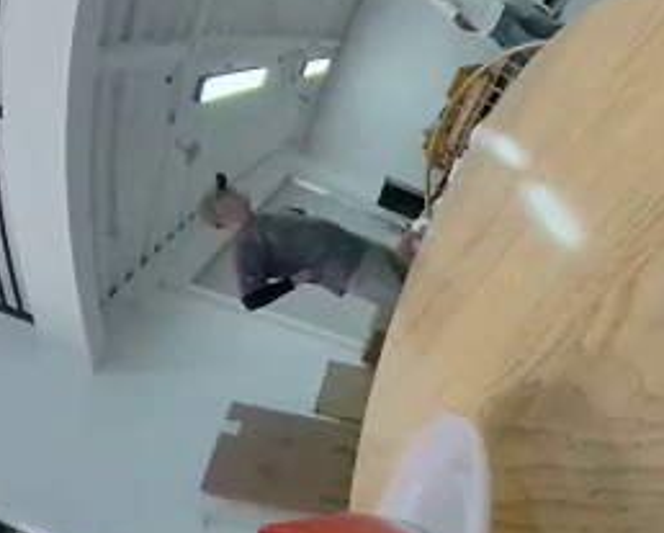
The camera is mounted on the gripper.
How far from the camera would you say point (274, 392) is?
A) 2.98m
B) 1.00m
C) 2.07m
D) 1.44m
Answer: A)
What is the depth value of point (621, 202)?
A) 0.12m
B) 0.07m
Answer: A)
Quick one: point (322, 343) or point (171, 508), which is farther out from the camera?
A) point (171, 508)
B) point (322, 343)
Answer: B)
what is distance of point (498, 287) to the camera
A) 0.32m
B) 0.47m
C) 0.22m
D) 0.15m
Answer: C)
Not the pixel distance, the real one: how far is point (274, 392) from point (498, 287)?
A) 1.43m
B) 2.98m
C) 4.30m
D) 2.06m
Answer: B)
